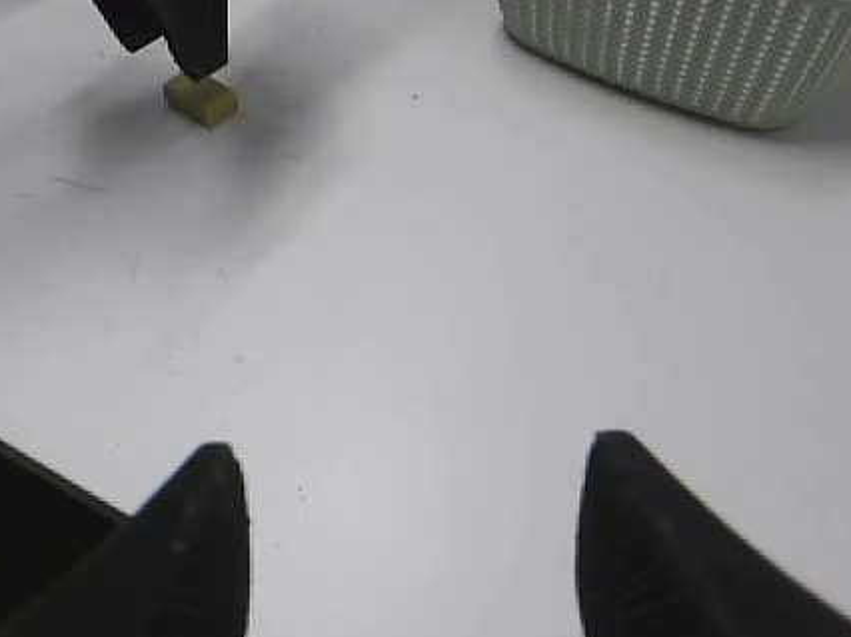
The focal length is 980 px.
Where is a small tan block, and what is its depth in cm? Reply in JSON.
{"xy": [208, 102], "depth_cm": 48.5}
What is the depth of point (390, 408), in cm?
39.0
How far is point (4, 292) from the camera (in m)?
0.42
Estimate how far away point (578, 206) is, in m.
0.46
